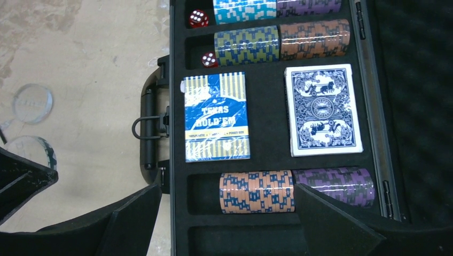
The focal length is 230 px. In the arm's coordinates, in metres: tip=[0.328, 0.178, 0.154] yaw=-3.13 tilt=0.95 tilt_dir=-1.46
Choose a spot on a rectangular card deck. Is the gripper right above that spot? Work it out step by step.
Rectangular card deck: pixel (325, 130)
Spot straight below the gripper: (238, 185)
Error right in the picture ~ 0.085 m
Error up in the picture ~ 0.051 m
Picture right, in the arm's axes = (cos(yaw), sin(yaw)) = (cos(-3.13), sin(-3.13)) = (-1.000, -0.012)
Picture up, in the arm's axes = (-sin(yaw), cos(yaw)) = (0.012, -1.000)
Move = error right * picture right + error up * picture up = 0.085 * (-1.000, -0.012) + 0.051 * (0.012, -1.000) = (-0.084, -0.052) m
Goal = tip + move = (0.328, 0.178) + (-0.084, -0.052) = (0.244, 0.126) m
Distance to move = sqrt((-0.084)**2 + (-0.052)**2) = 0.099 m
Lined up (within 0.02 m)? 0.099 >= 0.02, so no
